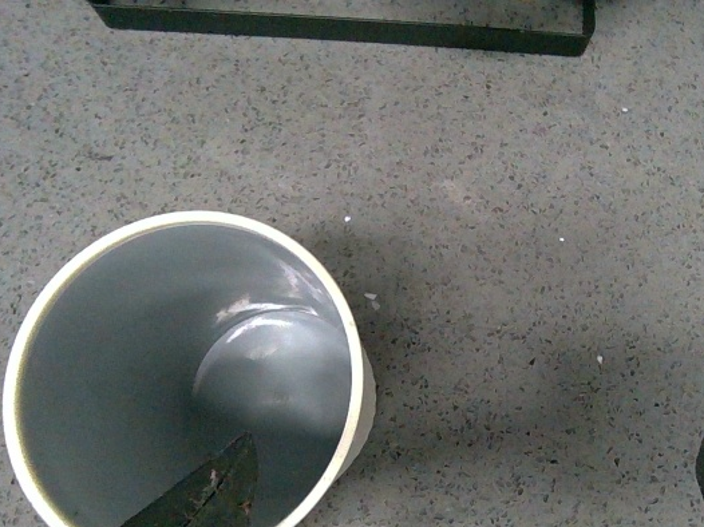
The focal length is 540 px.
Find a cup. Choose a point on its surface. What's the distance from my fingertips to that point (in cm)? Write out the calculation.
Where the fingertips would meet: pixel (465, 447), depth: about 10.0 cm
Cup: pixel (181, 389), depth: about 20.1 cm
Ahead = object depth - fingertip depth = 20.1 - 10.0 = 10.1 cm
Right of the fingertips: about -10.0 cm
Down from the fingertips: about 0.1 cm
Total distance = sqrt(ahead^2 + right^2 + down^2) = sqrt(10.1^2 + (-10.0)^2 + 0.1^2) = 14.2 cm
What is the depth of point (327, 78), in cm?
24.2
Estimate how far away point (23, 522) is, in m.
0.202
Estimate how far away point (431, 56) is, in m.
0.247
